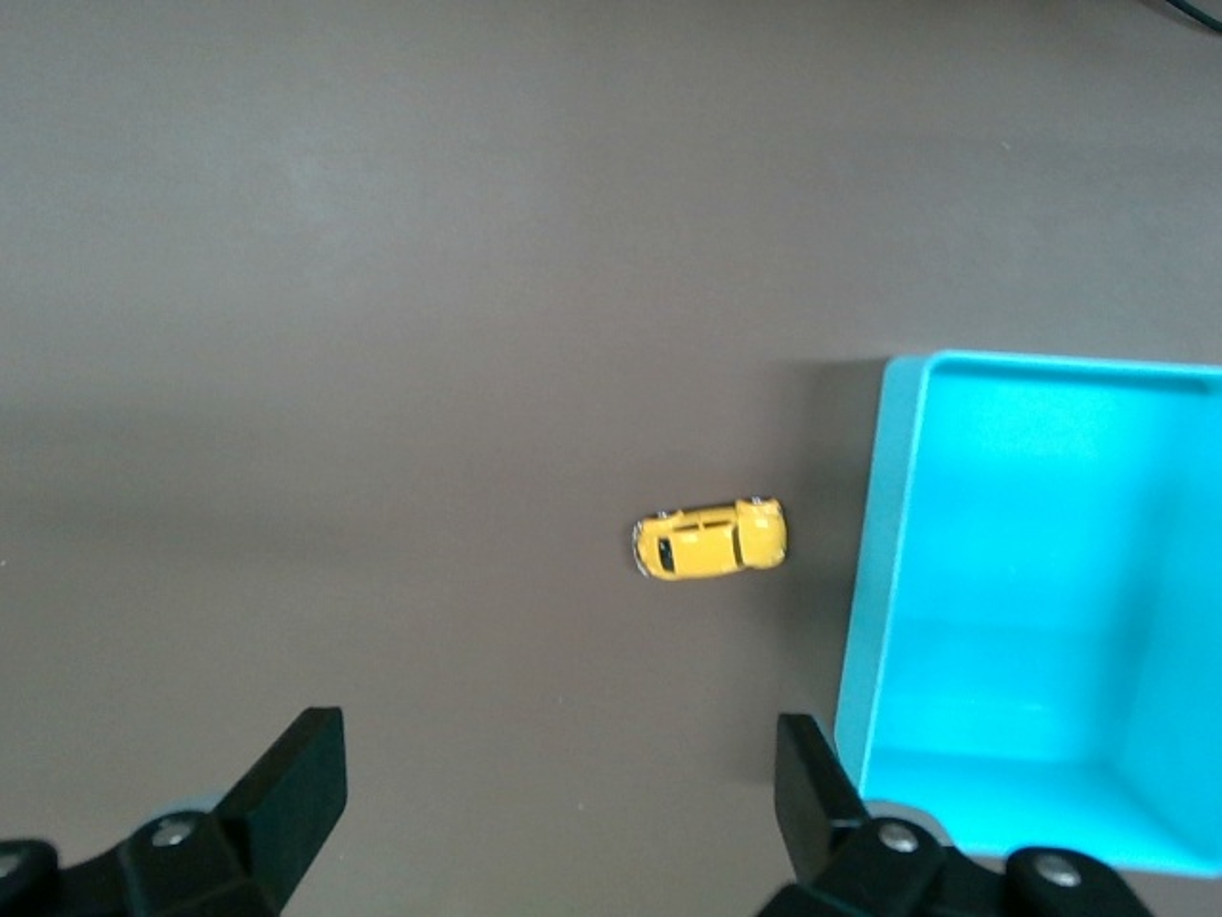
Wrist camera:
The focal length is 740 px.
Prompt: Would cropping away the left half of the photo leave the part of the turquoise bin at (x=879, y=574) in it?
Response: Yes.

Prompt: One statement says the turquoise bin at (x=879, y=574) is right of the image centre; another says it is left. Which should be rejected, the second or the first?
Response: The second.

